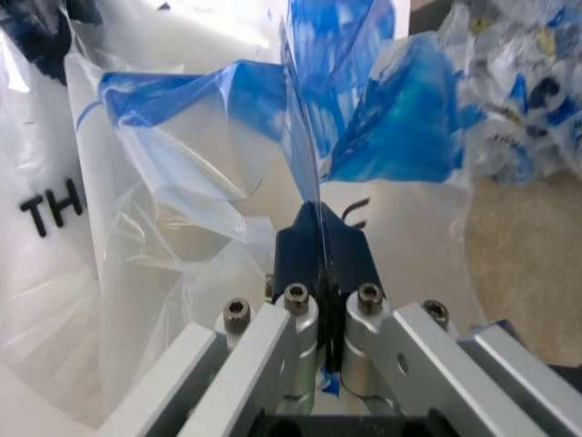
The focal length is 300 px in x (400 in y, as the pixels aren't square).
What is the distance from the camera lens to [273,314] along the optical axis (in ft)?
0.265

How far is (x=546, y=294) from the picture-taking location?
599 millimetres

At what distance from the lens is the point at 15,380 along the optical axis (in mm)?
271

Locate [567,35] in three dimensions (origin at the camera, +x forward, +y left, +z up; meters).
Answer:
(0.766, -0.718, 0.353)

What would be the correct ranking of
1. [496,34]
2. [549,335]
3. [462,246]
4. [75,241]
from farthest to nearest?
[496,34] > [462,246] > [549,335] > [75,241]

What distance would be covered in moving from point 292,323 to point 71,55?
8.51 inches

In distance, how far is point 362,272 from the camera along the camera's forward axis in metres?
0.103

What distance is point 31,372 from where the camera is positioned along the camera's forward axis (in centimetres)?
25.6

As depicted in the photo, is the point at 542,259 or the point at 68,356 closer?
the point at 68,356

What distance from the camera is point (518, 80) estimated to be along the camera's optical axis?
73.2cm

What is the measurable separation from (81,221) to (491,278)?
2.433 feet

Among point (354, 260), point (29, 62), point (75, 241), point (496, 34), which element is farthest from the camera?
point (496, 34)

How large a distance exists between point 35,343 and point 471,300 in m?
0.717

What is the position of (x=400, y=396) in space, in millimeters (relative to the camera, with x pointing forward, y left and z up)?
(78, -29, -36)

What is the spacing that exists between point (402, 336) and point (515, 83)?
0.888 m

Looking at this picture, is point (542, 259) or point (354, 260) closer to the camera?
point (354, 260)

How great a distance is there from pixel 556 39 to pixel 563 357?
0.613 meters

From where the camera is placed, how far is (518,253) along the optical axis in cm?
66.0

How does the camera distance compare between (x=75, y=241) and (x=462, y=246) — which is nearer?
(x=75, y=241)

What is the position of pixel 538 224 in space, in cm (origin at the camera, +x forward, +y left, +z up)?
(68.5, -58.0, -1.2)

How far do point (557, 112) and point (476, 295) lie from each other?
1.279ft

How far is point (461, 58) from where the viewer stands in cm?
76.2

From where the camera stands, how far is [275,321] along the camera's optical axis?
79 millimetres
